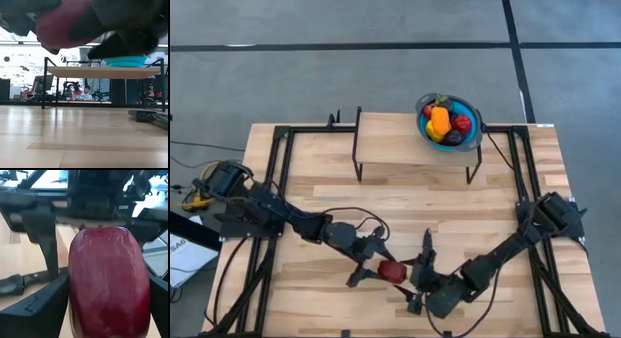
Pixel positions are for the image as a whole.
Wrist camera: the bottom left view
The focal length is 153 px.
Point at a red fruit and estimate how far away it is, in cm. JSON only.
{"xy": [108, 282], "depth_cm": 8.2}
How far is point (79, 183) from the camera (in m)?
0.158
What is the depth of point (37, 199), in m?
0.149
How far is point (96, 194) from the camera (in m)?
0.164
